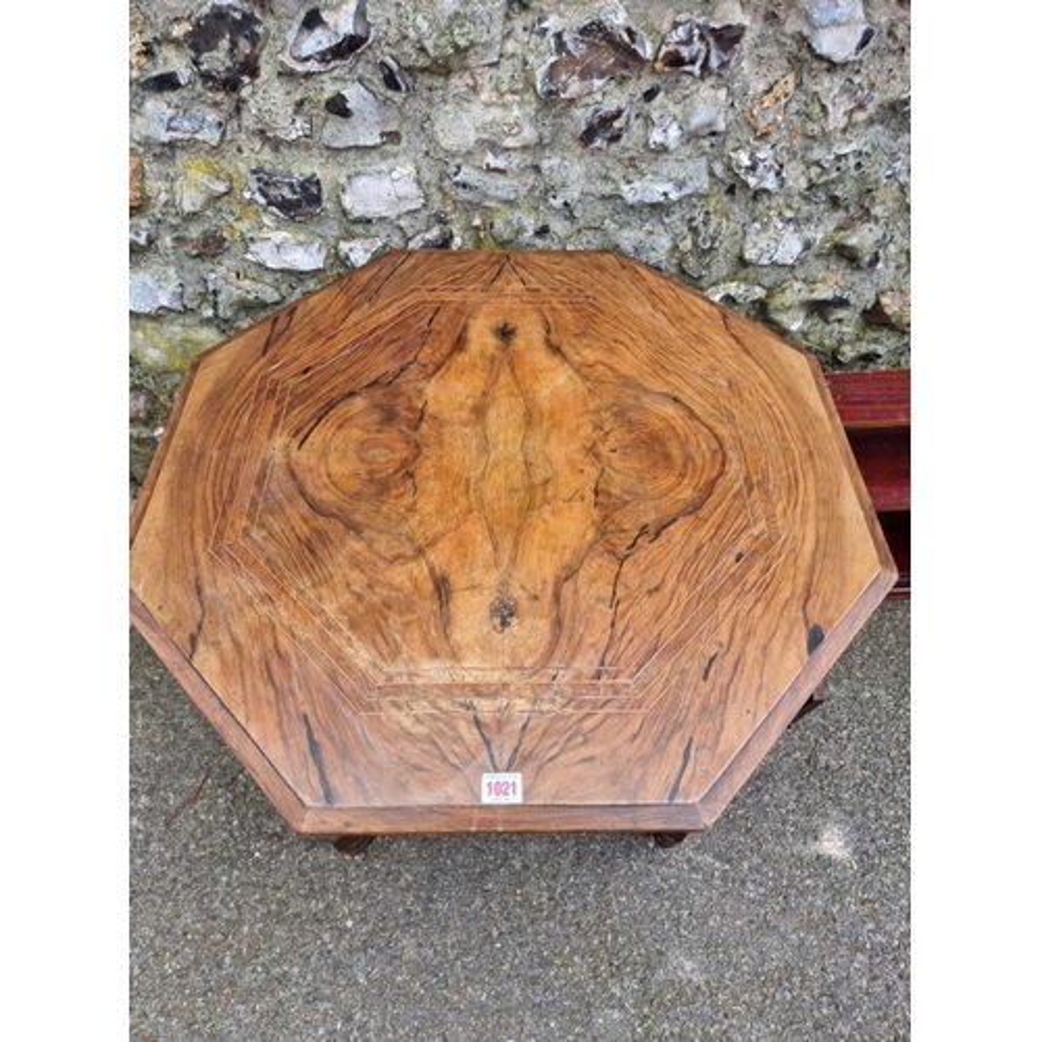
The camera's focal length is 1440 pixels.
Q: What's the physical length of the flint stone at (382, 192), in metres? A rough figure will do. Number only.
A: 0.1
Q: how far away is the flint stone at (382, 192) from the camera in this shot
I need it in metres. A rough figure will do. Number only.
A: 2.0
